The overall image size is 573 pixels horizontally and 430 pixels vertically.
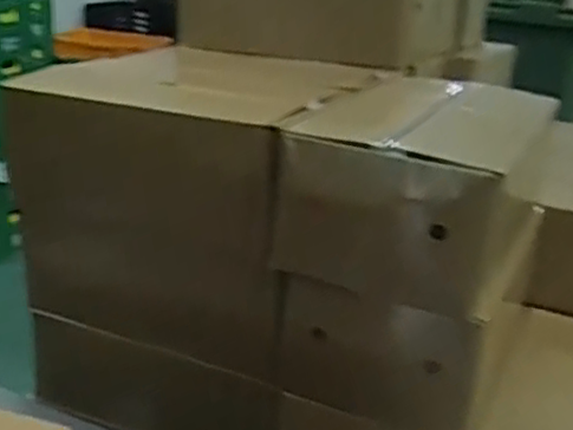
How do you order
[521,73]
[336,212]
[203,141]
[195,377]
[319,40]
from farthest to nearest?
[521,73] → [319,40] → [195,377] → [203,141] → [336,212]

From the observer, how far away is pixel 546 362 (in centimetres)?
98.1

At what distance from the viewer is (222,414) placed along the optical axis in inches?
39.45

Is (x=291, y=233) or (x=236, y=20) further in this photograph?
(x=236, y=20)

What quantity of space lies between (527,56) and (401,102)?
1.54 metres

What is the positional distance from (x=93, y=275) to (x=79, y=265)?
24mm

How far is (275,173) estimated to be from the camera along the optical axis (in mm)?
849

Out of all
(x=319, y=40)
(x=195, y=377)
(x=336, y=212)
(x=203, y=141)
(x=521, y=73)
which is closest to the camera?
(x=336, y=212)

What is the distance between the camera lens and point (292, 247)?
32.84 inches

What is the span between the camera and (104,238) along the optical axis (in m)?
1.01

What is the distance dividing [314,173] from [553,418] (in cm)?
47.7

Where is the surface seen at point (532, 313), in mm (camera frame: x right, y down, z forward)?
(311, 125, 992)

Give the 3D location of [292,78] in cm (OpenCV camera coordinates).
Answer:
(0.9, -19.9, 113.3)

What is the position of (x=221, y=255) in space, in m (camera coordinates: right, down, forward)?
(-0.078, 0.049, 0.935)

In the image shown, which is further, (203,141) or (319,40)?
(319,40)

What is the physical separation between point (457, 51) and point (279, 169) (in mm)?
682

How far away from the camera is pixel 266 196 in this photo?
34.26 inches

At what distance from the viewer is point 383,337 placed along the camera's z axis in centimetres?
83.9

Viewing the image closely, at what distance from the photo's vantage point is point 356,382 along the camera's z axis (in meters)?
0.89

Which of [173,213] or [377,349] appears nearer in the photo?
[377,349]

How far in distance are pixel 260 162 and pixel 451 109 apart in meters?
0.25

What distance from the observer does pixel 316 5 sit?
3.597 ft

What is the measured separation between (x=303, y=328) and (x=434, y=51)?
2.156ft
